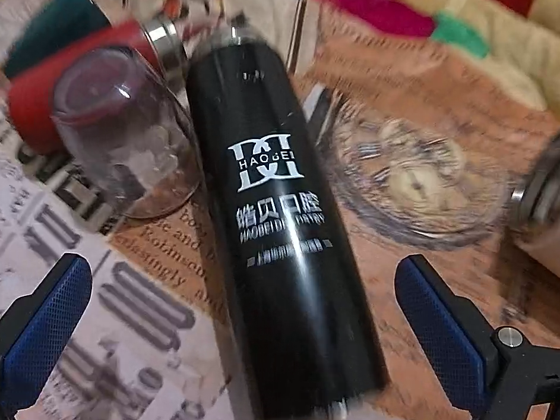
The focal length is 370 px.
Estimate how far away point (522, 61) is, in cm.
38.8
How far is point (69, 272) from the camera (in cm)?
9.4
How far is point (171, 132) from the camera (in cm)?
20.0
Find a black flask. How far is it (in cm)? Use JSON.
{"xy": [300, 315], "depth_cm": 13.3}
